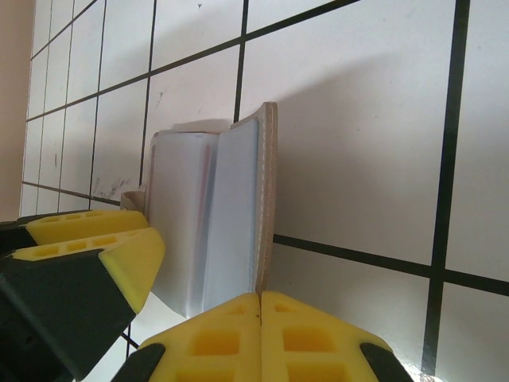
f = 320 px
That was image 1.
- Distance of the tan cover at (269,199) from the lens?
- 10.2 centimetres.
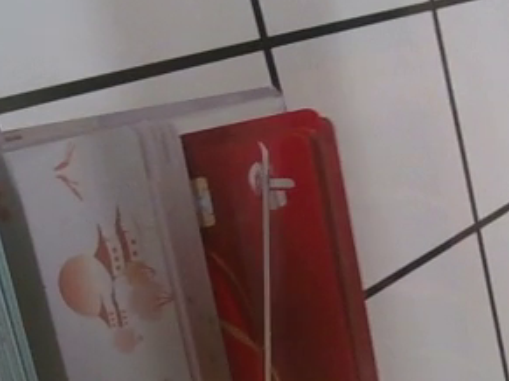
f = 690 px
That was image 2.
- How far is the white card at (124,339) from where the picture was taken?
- 13.5 centimetres.
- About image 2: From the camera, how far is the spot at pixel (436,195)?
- 29.7 centimetres.
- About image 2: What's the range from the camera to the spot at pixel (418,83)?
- 29.3 centimetres.
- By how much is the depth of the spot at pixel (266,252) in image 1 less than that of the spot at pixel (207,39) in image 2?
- 12.4 centimetres.
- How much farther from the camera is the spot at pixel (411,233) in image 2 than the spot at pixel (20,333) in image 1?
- 15.9 centimetres.
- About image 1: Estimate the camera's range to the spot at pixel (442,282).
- 9.7 centimetres.
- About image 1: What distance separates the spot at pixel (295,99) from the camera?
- 14.0 centimetres.
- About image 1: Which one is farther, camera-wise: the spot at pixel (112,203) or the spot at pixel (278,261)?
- The spot at pixel (112,203).
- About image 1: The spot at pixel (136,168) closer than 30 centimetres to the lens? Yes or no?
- Yes.
